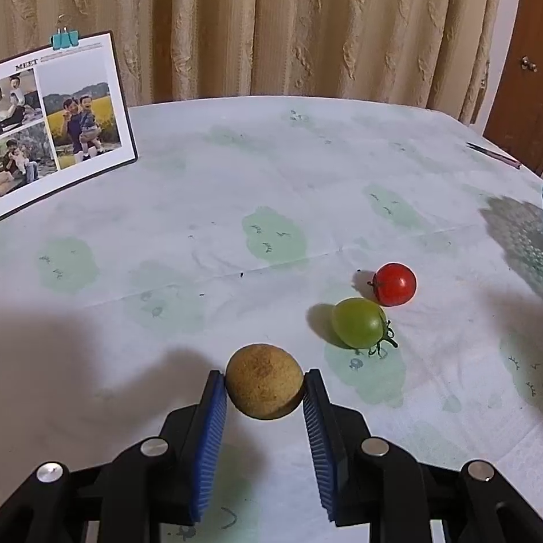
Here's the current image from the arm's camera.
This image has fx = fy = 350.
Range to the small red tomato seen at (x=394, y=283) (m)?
Around 0.204 m

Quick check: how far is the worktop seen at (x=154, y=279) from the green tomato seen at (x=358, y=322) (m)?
Around 0.127 m

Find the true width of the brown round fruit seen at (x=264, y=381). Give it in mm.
Around 26 mm

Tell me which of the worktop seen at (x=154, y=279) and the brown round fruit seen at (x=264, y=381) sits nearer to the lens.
The brown round fruit

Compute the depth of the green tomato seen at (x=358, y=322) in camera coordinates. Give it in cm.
Around 17.9 cm

